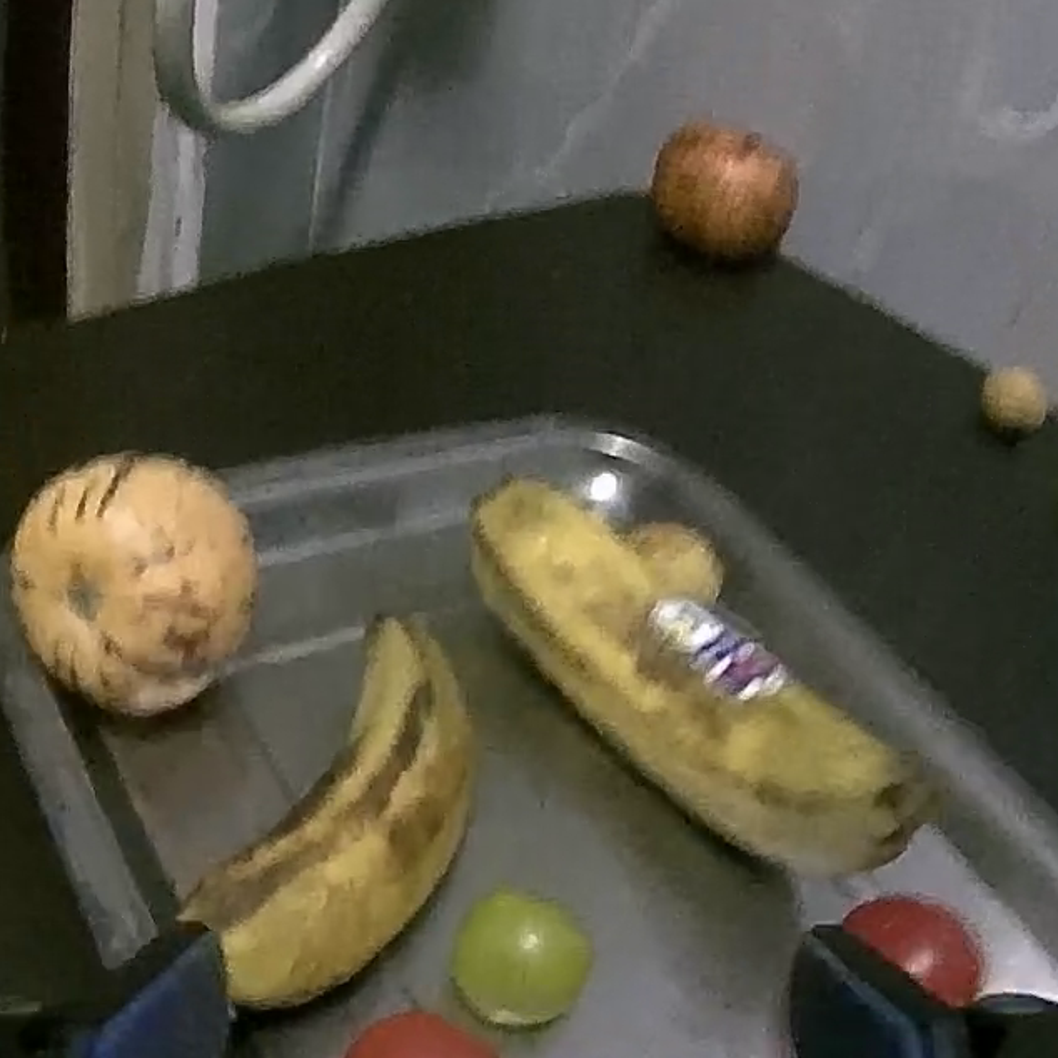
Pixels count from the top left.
Suppose a toy car drives from the red apple straight to the photo's right side. Does it have to cross the middle of the photo? -> no
If I drag the red apple straight away from the small brown fruit at x=1015, y=401, which way does it move in the image, right or left? -> left
Would the small brown fruit at x=1015, y=401 appear on the right or left if this photo were shown mirrored? -> left
